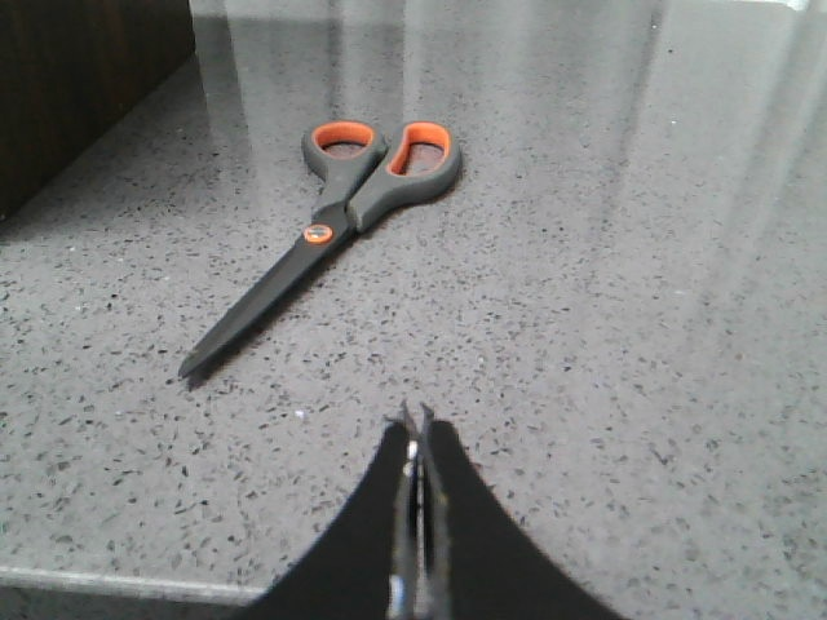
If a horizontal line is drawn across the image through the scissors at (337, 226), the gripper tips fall below it.
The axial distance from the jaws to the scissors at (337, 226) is 14.3 cm.
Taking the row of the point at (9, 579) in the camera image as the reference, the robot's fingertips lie above it.
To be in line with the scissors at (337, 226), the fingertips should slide 3.2 cm to the left.
